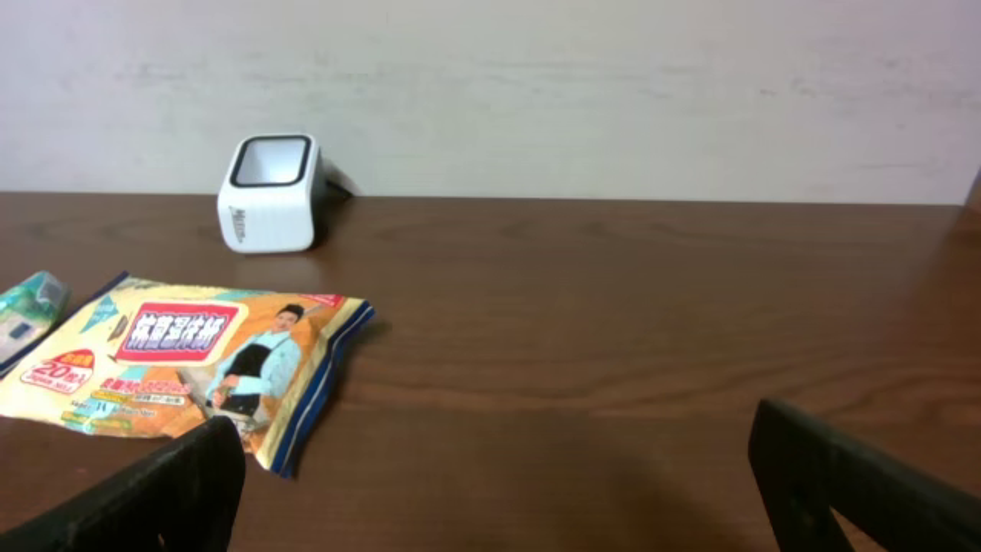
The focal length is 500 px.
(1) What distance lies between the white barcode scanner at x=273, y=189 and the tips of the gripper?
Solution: The white barcode scanner at x=273, y=189 is 17.3 in away.
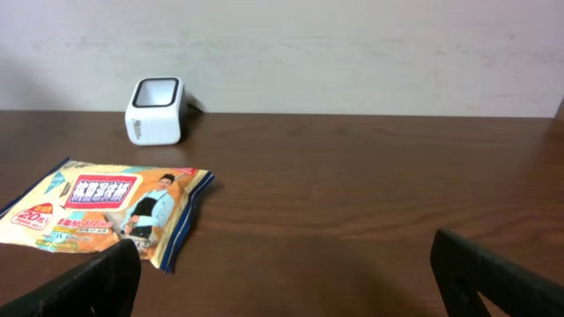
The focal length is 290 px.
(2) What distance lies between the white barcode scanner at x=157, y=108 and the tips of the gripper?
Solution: The white barcode scanner at x=157, y=108 is 17.3 in away.
